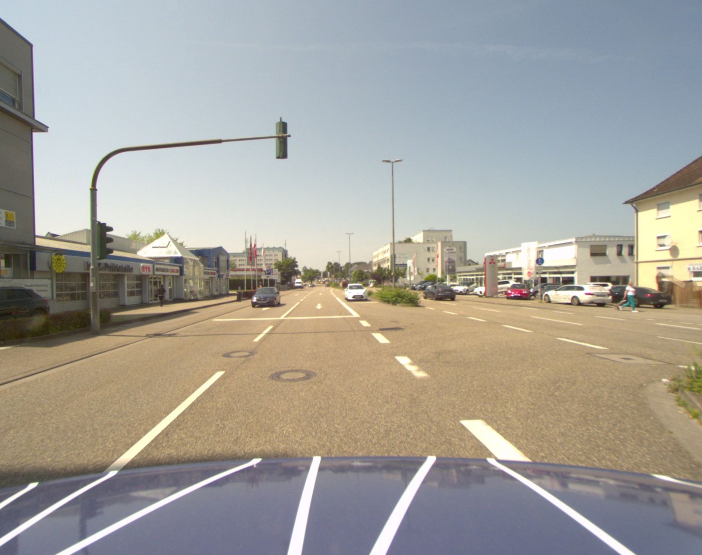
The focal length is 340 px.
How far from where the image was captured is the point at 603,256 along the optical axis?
43652 mm

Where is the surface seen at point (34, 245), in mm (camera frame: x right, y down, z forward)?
(-16446, -1657, 15962)

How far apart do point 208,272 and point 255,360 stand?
126 ft

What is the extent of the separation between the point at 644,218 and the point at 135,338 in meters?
43.0

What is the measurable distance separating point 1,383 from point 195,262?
34177mm

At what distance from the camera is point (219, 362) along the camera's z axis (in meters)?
7.15

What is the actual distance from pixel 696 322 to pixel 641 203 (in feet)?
74.7

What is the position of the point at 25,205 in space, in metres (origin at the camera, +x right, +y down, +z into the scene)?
(-16.45, -3.63, 15.54)

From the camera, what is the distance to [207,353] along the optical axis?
314 inches

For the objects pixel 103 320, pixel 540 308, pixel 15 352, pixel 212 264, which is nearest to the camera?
pixel 15 352

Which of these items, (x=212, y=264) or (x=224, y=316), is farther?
(x=212, y=264)

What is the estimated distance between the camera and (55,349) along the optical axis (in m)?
7.82

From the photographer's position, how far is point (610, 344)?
9775 mm

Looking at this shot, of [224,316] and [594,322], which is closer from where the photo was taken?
[594,322]

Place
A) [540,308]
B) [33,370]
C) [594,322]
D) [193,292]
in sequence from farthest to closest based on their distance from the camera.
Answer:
[193,292] → [540,308] → [594,322] → [33,370]

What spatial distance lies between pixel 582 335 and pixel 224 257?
46734 mm

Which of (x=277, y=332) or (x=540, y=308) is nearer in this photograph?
(x=277, y=332)

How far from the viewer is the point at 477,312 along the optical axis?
19548 mm

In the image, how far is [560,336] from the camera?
11076 mm

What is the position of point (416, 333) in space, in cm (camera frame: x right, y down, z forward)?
(193, 176, 1084)

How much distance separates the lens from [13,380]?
18.1 ft

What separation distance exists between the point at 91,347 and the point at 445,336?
9.84 meters

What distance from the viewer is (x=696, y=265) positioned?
27.7m
